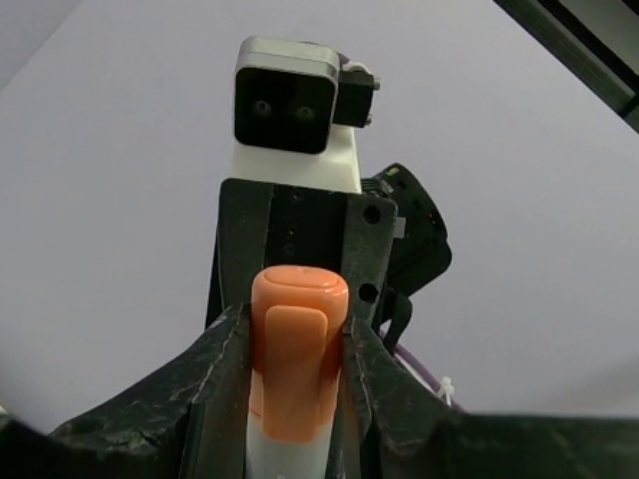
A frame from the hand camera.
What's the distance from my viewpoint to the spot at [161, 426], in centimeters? 7.4 centimeters
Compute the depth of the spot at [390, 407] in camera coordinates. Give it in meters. 0.085 meters
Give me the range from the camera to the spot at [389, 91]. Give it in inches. 30.1 inches
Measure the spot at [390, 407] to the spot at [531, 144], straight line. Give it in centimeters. 71.8 centimeters
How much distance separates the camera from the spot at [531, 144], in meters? 0.736 meters
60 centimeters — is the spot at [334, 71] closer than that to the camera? yes
